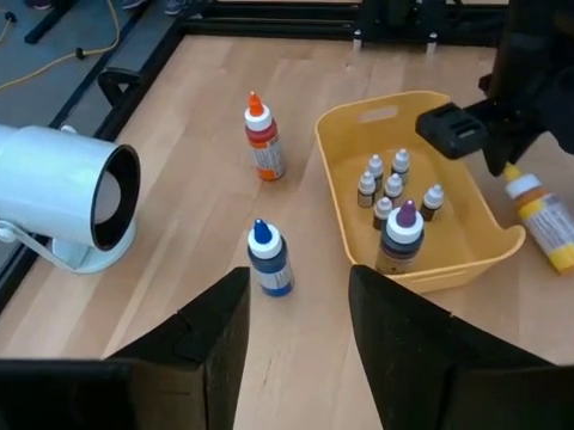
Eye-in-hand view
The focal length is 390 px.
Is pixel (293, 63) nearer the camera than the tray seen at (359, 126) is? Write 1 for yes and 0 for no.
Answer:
0
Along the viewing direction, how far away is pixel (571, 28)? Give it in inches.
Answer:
9.9 in
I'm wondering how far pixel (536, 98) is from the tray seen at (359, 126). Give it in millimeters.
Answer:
163 mm
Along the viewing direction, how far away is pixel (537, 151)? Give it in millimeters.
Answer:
458 mm
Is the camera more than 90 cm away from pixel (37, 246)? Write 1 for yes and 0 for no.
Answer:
0
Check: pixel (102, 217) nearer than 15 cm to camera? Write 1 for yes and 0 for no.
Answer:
0
